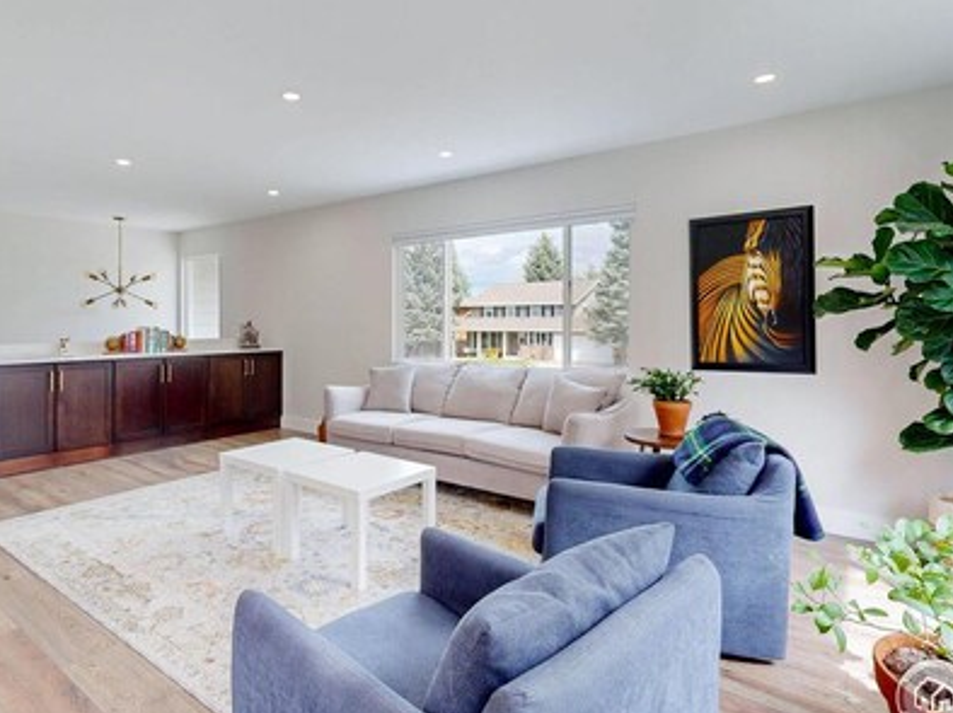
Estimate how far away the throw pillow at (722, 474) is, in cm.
222.3
